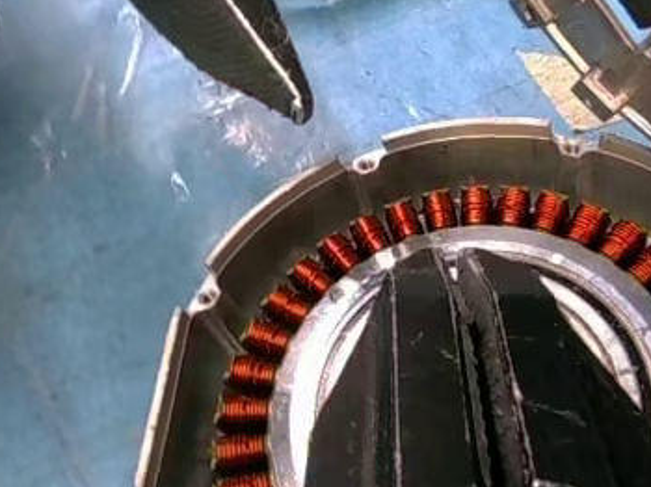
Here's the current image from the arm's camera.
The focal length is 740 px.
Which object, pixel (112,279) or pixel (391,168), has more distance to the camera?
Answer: pixel (112,279)
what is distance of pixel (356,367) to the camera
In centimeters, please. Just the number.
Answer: 7.6
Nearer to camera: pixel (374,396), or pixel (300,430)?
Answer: pixel (374,396)
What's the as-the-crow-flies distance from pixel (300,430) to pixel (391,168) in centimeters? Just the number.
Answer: 4.6
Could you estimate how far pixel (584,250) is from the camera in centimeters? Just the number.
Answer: 11.1
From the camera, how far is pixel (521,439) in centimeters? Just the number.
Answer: 6.2
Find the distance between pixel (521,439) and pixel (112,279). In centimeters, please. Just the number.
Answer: 12.5
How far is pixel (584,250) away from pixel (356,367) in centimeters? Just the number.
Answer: 5.2
